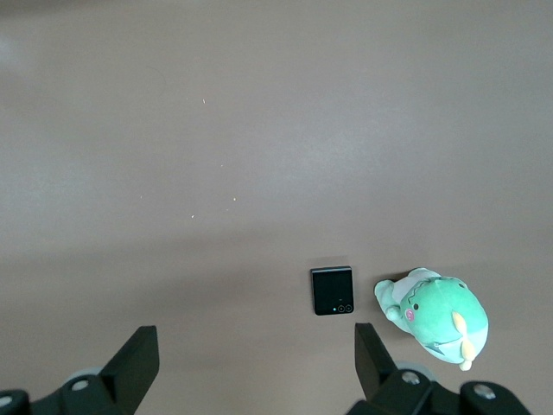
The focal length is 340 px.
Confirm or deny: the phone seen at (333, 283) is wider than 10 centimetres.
no
